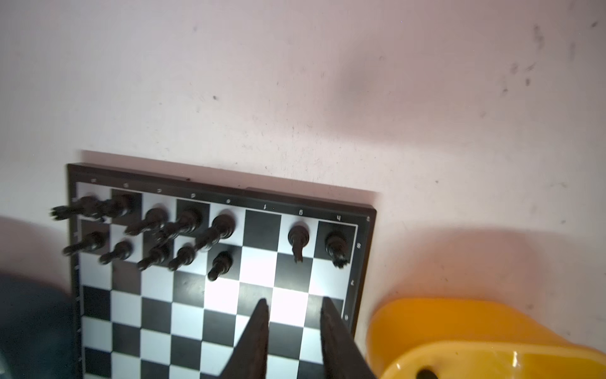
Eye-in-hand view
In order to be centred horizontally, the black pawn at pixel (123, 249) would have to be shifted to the right.
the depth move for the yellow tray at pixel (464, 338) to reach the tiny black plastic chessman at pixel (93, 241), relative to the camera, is farther
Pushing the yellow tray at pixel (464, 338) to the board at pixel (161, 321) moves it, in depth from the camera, farther
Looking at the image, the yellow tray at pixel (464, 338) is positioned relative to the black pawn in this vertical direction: down.
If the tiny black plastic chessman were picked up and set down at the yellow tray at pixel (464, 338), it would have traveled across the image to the right.
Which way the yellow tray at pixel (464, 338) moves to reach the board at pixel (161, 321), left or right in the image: left.
